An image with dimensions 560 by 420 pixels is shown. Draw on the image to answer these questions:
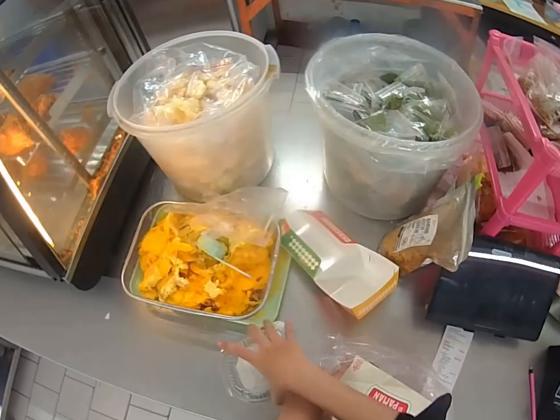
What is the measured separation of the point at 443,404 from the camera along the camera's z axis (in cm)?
35.7

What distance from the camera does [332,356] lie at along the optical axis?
0.467m

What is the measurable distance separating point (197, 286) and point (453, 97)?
557 mm

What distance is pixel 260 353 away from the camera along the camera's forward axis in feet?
1.607

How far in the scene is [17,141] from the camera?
0.446 m

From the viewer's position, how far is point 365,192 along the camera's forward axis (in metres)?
0.607

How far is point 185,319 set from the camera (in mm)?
604

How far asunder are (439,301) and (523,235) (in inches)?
9.73

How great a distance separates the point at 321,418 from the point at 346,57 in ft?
1.922

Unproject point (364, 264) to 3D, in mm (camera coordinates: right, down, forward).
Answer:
(154, 95, 617)

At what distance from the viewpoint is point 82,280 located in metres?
0.575

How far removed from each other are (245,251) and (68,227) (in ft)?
1.120

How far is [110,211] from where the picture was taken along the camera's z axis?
672 mm

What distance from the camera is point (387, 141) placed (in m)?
0.463

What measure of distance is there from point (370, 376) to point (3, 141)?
2.322ft

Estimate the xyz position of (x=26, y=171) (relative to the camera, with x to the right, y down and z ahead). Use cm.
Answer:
(-51.9, -10.4, 59.1)

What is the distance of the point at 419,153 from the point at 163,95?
0.448m

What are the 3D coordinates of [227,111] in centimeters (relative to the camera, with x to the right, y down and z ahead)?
(-7.7, -15.4, 52.7)
